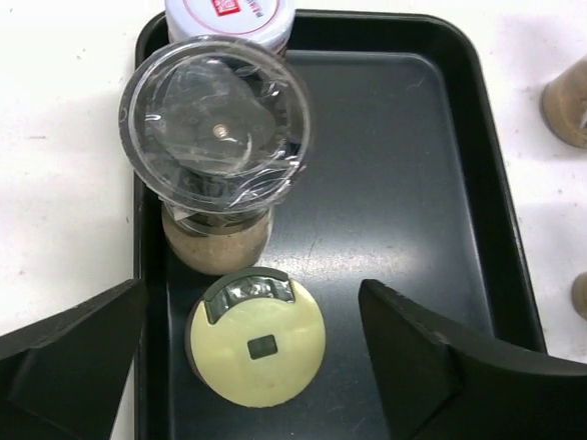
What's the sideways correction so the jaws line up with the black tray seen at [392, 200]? right 94 millimetres
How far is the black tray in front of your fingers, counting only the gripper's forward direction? 114 millimetres
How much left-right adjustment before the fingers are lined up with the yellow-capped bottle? right 2 millimetres
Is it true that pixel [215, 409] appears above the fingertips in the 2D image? no
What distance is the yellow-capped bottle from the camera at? 132 millimetres
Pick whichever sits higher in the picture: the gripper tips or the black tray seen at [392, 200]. the black tray seen at [392, 200]
